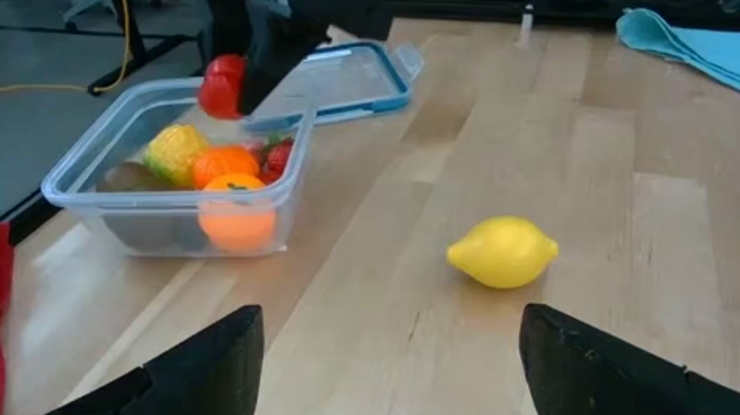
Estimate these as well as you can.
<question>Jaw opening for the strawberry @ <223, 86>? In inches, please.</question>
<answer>1.1</answer>
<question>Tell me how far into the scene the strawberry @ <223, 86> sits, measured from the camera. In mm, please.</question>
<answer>351</answer>
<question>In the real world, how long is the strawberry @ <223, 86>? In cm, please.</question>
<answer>4.3</answer>
